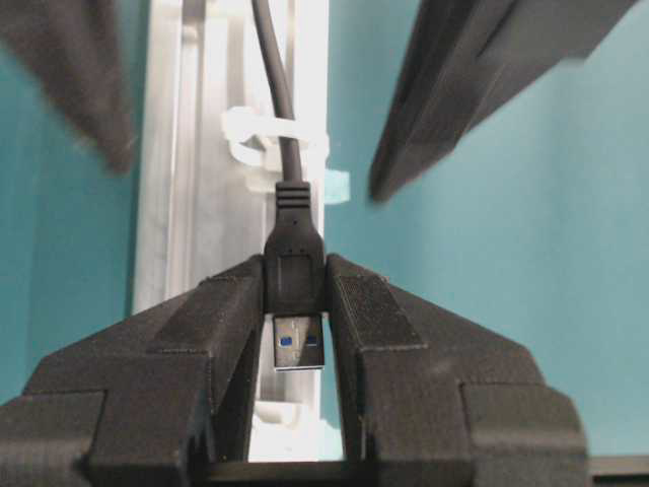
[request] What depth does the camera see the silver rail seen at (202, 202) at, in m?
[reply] 0.211
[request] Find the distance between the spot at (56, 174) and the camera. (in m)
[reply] 0.233
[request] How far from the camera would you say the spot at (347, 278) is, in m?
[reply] 0.131
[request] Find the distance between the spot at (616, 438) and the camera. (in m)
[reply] 0.227
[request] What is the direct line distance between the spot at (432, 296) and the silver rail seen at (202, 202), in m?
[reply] 0.088
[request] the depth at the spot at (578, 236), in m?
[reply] 0.236
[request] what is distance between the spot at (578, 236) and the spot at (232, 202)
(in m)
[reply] 0.127
